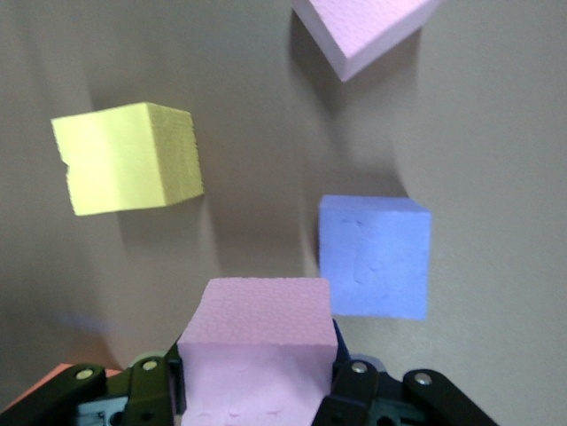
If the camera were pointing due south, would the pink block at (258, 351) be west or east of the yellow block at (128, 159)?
West
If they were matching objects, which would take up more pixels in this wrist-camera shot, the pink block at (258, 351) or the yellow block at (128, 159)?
The pink block
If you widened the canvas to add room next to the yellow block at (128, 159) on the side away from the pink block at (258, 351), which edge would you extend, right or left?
Left
